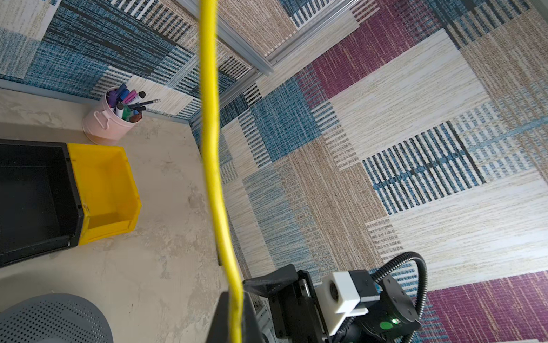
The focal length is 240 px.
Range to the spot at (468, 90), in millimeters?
Roughly 651 mm.
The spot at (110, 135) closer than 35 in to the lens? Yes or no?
yes
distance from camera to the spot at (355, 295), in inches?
10 in.
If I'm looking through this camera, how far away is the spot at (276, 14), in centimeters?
Approximately 66 cm.
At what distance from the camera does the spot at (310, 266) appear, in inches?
It's about 32 in away.
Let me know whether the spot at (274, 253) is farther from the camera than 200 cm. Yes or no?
no
